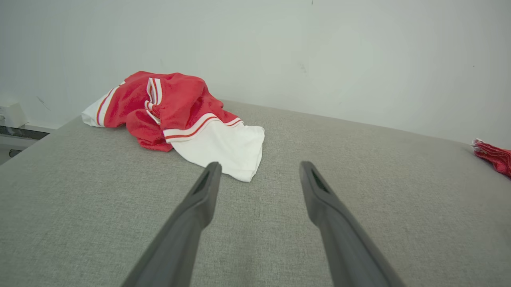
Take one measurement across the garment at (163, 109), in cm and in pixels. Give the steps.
True span ≈ 26.6 cm
Opposite edges: (109, 91), (262, 143)
Span in pixels = √((262 − 109)² + (143 − 91)²) = 162 px
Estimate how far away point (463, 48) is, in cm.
56.6
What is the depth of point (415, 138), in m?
0.454
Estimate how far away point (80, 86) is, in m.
0.652
